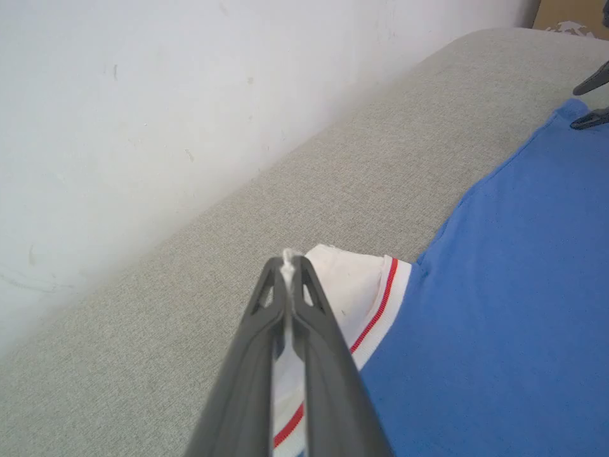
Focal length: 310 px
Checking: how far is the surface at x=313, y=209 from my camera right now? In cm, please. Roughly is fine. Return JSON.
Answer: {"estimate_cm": 30}
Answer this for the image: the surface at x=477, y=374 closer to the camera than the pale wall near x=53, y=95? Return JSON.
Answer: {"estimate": true}
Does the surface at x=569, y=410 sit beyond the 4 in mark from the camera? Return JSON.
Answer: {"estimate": true}
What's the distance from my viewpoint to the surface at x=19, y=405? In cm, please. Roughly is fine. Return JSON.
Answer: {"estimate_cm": 23}
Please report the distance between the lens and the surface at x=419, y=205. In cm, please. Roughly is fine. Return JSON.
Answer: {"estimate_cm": 27}
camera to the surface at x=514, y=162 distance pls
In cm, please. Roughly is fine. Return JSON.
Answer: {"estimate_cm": 28}
